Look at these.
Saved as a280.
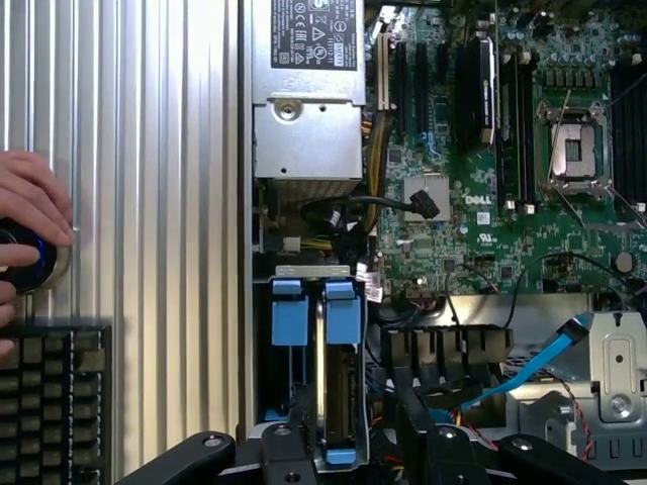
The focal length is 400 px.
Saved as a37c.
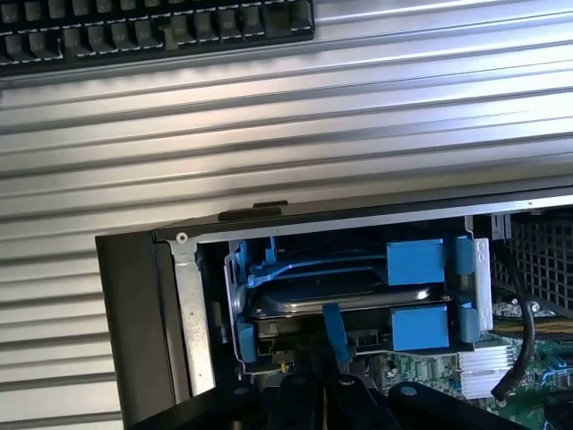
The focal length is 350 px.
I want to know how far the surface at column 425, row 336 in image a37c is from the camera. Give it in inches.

approx. 6.6 inches

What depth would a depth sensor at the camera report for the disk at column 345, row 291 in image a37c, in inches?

approx. 7.0 inches

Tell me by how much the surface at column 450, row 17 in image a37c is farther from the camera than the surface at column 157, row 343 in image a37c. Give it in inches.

approx. 6.1 inches

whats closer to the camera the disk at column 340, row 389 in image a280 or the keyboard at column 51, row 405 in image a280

the disk

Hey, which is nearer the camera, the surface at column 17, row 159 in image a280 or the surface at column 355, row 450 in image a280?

the surface at column 355, row 450 in image a280

